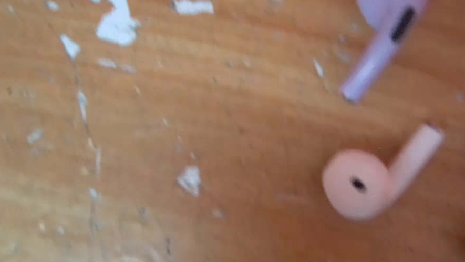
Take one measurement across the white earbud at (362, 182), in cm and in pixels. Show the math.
Physical span ≈ 2.8 cm
Endpoints: (326, 194), (427, 161)
Apparent span = √((427 − 326)² + (194 − 161)²) = 106 px
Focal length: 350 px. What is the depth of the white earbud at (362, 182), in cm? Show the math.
Depth = focal length × physical span ÷ apparent span = 350 × 2.8 ÷ 106 = 9.2 cm
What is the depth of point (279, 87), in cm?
9.5
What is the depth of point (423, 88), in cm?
9.5
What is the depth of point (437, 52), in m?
0.095
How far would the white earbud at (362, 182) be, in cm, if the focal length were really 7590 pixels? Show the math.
Depth = focal length × physical span ÷ apparent span = 7590 × 2.8 ÷ 106 = 200.5 cm
